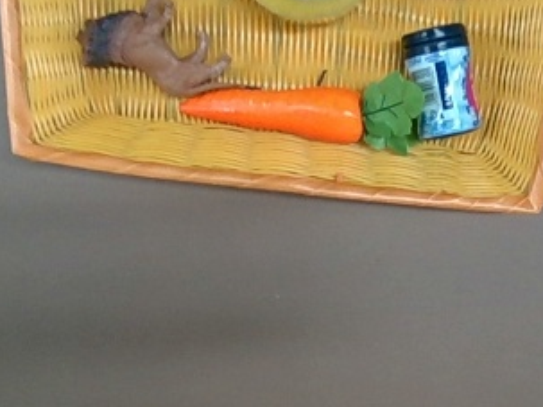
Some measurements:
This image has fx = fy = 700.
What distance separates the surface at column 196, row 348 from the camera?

about 22.9 inches

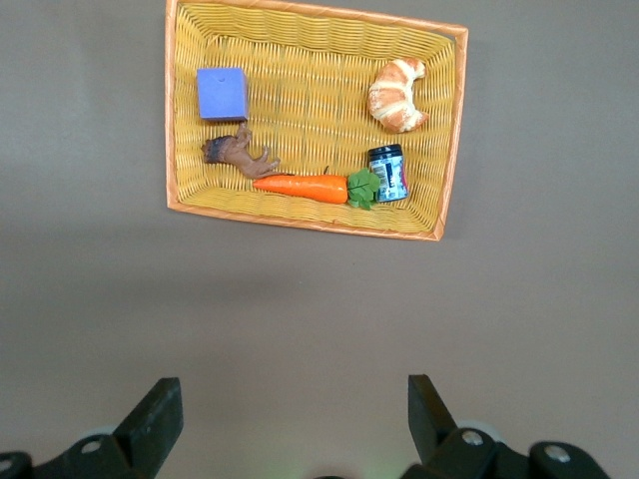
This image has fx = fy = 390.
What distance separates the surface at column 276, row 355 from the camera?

about 24.5 inches

